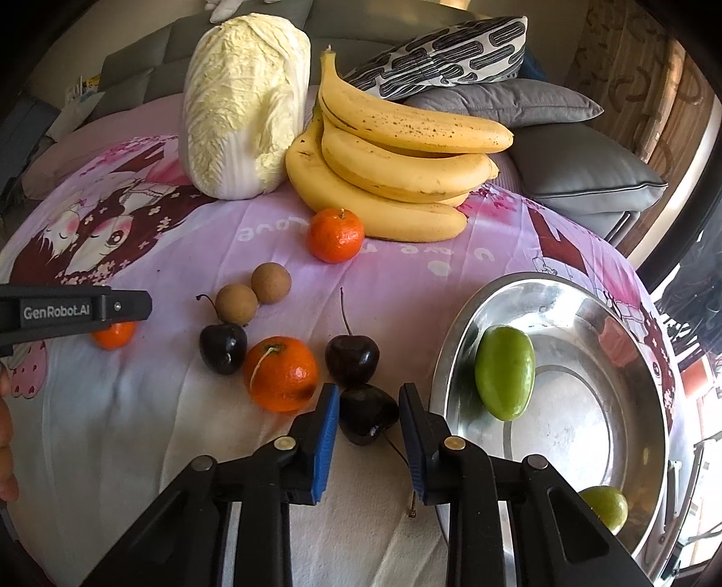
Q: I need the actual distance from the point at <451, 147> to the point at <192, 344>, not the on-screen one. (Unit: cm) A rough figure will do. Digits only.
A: 24
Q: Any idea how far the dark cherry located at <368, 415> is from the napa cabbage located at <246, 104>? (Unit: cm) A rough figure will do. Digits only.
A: 21
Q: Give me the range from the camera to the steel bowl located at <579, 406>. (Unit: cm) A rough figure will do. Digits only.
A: 16
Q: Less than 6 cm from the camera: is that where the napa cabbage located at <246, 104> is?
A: no
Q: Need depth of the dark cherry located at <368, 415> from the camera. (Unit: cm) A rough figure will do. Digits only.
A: 12
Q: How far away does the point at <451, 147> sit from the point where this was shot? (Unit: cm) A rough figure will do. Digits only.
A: 19
